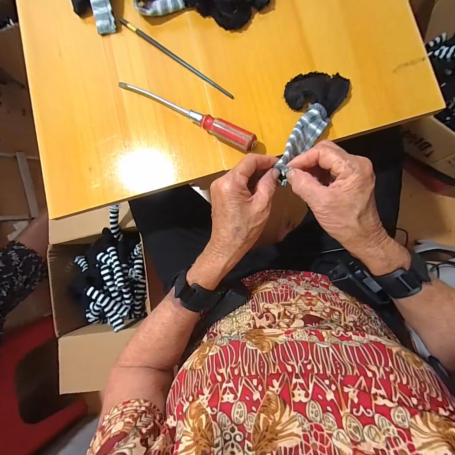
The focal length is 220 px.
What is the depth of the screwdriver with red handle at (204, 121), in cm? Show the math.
Endpoints: (120, 81), (253, 148)
Physical size ≈ 21.9 cm
Size in pixels = √((253 − 120)² + (148 − 81)²) = 149 px
Distance from the camera = focal length × physical size ÷ size in pixels = 220 × 21.9 ÷ 149 = 32.3 cm
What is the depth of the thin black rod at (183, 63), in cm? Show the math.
Endpoints: (119, 19), (234, 97)
Physical size ≈ 21.7 cm
Size in pixels = √((234 − 119)² + (97 − 19)²) = 139 px
Distance from the camera = focal length × physical size ÷ size in pixels = 220 × 21.7 ÷ 139 = 34.3 cm
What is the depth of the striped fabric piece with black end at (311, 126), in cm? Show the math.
Endpoints: (349, 80), (280, 183)
Physical size ≈ 16.1 cm
Size in pixels = √((349 − 280)² + (183 − 80)²) = 124 px
Distance from the camera = focal length × physical size ÷ size in pixels = 220 × 16.1 ÷ 124 = 28.6 cm
